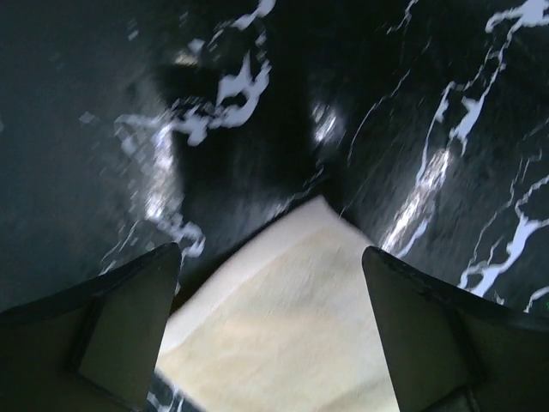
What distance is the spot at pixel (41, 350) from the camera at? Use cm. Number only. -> 6.0
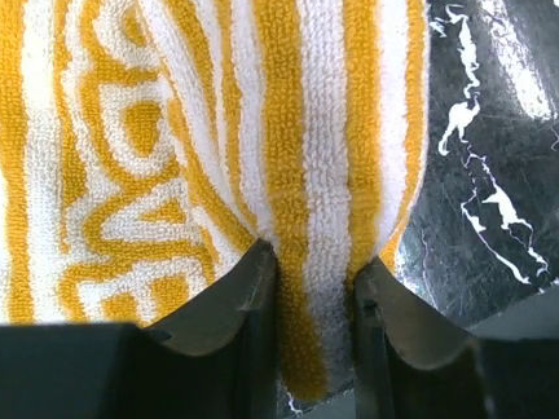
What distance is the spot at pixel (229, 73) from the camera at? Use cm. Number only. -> 11.5
